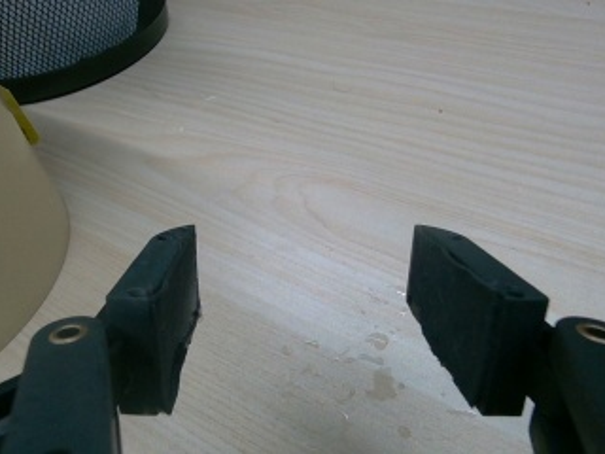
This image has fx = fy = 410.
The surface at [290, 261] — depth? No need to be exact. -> The image puts the surface at [290, 261] at a depth of 7 in.
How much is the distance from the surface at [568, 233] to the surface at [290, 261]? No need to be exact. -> The segment joining the surface at [568, 233] and the surface at [290, 261] has a length of 5 in.
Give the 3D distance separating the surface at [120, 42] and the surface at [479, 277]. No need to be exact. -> The vector from the surface at [120, 42] to the surface at [479, 277] has a length of 12 in.
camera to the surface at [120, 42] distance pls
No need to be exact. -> From the look of it, the surface at [120, 42] is 11 in from the camera.
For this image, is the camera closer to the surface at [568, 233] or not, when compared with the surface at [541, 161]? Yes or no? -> yes
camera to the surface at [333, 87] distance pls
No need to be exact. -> The range from the camera to the surface at [333, 87] is 10 in.
